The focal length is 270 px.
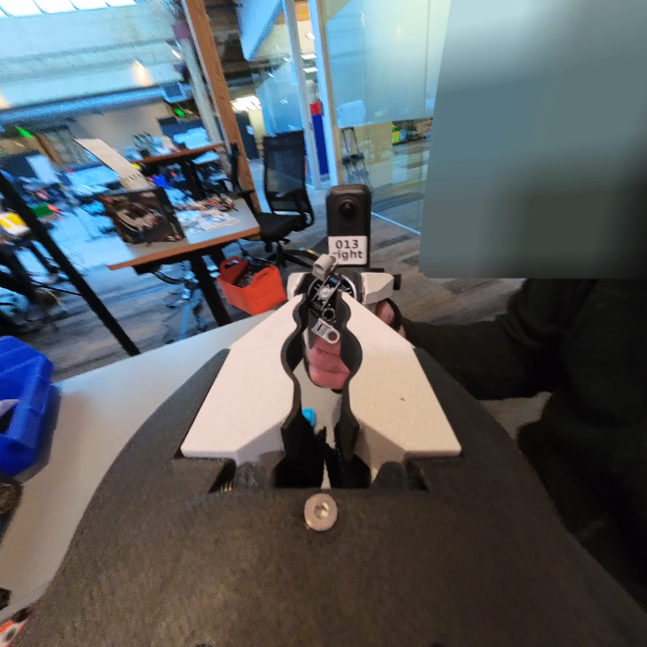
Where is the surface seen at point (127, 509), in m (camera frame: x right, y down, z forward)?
(-0.038, 0.036, 0.053)

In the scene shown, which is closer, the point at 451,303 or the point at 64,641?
the point at 64,641

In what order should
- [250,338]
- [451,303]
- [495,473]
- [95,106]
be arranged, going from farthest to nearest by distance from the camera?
[95,106], [451,303], [250,338], [495,473]

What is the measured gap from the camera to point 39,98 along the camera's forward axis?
4463 millimetres

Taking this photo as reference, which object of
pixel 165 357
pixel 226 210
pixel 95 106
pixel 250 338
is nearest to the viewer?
pixel 250 338

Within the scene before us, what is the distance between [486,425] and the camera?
69mm

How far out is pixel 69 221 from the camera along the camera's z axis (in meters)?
4.54

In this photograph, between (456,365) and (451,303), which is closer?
(456,365)

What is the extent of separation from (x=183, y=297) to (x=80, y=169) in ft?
14.59

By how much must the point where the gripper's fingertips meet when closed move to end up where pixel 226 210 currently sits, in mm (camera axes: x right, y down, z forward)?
(-659, -753, 1689)

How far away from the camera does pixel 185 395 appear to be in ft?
0.25

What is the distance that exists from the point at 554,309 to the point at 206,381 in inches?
14.68

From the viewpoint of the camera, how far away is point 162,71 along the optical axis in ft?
16.32

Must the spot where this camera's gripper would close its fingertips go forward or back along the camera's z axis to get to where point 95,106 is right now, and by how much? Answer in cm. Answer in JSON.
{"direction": "forward", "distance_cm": 470.0}

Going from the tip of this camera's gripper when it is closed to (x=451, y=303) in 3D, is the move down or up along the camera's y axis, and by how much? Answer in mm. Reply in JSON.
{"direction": "up", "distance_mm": 113}

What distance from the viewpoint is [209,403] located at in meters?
0.07

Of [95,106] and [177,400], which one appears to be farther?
[95,106]

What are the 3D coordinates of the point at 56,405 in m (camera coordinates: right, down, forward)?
(-0.429, 0.132, 0.437)

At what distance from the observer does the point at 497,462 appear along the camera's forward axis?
6.1 cm

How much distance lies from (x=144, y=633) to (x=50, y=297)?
12.432 feet

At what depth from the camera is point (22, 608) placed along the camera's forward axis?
147 mm

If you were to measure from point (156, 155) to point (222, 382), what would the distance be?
263.4 centimetres

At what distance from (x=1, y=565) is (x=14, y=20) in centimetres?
720.2

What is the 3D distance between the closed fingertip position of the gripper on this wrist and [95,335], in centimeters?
264.0

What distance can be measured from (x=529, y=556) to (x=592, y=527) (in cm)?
30.6

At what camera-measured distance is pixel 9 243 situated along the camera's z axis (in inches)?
90.08

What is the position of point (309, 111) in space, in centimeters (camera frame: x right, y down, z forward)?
(-21.4, -323.7, 414.9)
